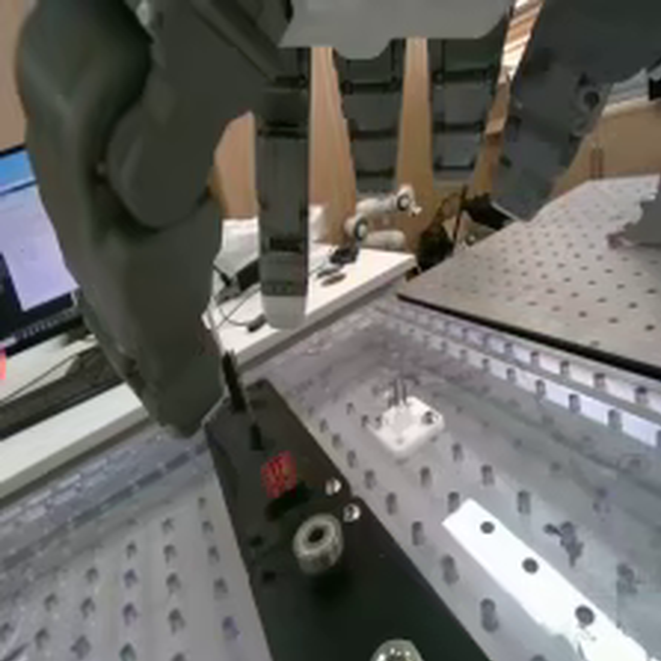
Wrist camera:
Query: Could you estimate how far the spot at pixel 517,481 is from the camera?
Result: Approx. 8.4 inches.
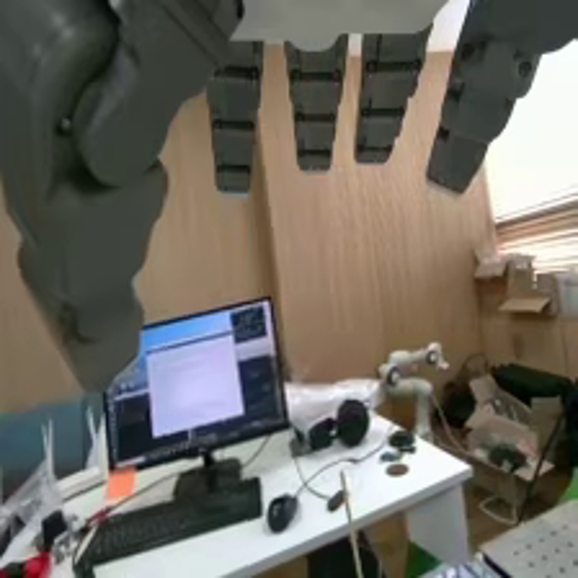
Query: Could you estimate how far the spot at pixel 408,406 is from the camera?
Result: Approx. 117.6 inches.
